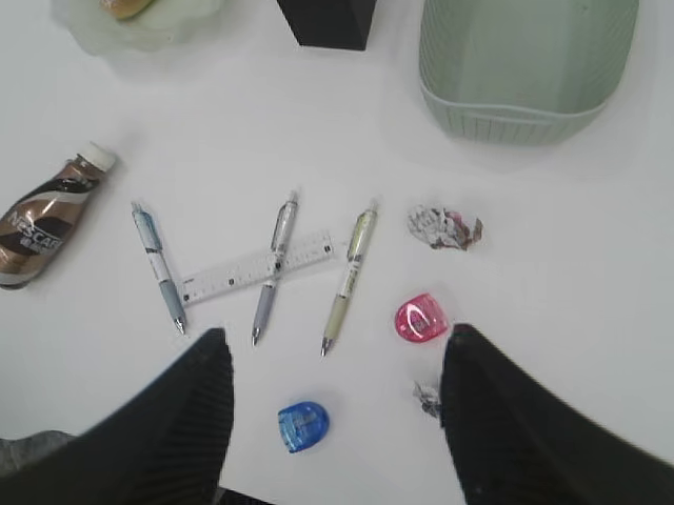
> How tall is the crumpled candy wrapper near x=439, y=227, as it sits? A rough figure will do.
3 cm.
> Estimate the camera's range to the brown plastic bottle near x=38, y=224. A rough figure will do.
50 cm.
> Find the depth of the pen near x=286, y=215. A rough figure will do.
49 cm.
